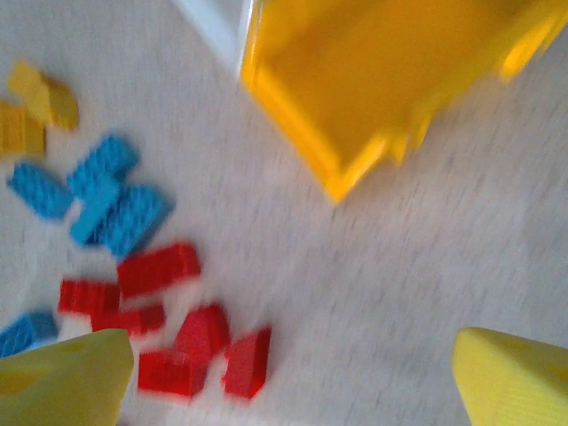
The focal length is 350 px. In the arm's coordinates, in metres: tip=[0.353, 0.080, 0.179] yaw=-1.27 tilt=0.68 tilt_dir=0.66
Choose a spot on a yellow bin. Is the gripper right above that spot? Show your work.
Yellow bin: at (353, 75)
Where the gripper would land: (352, 301)
Offset right in the picture ≈ 0.010 m
Offset up in the picture ≈ 0.168 m
Picture right, in the arm's axes = (cos(yaw), sin(yaw)) = (cos(-1.27), sin(-1.27)) = (0.296, -0.955)
Picture up, in the arm's axes = (-sin(yaw), cos(yaw)) = (0.955, 0.296)
Move = offset right × picture right + offset up × picture up = 0.010 × (0.296, -0.955) + 0.168 × (0.955, 0.296) = (0.163, 0.040) m
New position = tip + move = (0.353, 0.080) + (0.163, 0.040) = (0.516, 0.120) m
Length of the move = √(0.163² + 0.040²) = 0.168 m
Lined up (within 0.02 m)? 0.168 ≥ 0.02, so no
